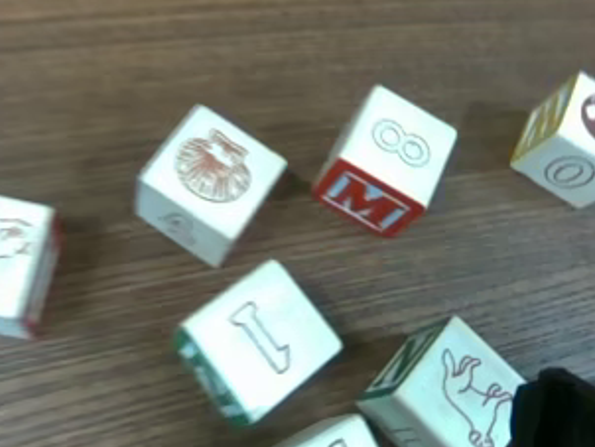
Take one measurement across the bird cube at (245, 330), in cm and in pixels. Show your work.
Real size ≈ 3.0 cm
Endpoints: (220, 296), (291, 390)
Apparent size = sqrt((291 - 220)^2 + (390 - 296)^2) = 118 px
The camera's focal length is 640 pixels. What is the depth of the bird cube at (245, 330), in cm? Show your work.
Distance from the camera = focal length * real size / apparent size = 640 * 3.0 / 118 = 16.3 cm
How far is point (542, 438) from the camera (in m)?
0.10
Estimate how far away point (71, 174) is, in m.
0.21
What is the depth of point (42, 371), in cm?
18.1
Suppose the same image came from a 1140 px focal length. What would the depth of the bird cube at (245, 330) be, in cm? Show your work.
Distance from the camera = focal length * real size / apparent size = 1140 * 3.0 / 118 = 29.0 cm
